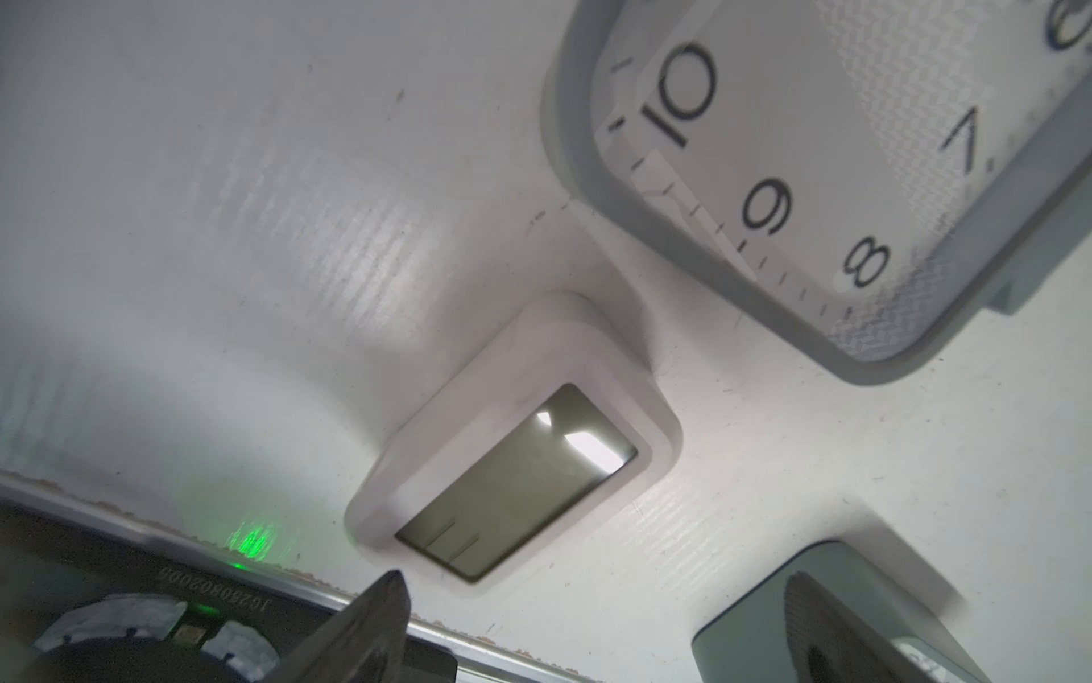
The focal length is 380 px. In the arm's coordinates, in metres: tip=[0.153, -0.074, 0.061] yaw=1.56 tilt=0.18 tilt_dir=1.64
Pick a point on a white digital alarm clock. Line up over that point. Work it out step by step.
White digital alarm clock: pixel (513, 467)
Spot straight below the gripper: (552, 509)
Error right in the image ≈ -0.010 m
Error up in the image ≈ 0.016 m
Image right, in the arm's axes = (cos(yaw), sin(yaw)) = (cos(1.56), sin(1.56)) = (0.011, 1.000)
Image up, in the arm's axes = (-sin(yaw), cos(yaw)) = (-1.000, 0.011)
Move = error right × image right + error up × image up = -0.010 × (0.011, 1.000) + 0.016 × (-1.000, 0.011) = (-0.016, -0.010) m
Target = tip + move = (0.153, -0.074) + (-0.016, -0.010) = (0.137, -0.084) m
Length of the move = √((-0.016)² + (-0.010)²) = 0.019 m
Lined up already (within 0.02 m)? 0.019 < 0.02, so yes
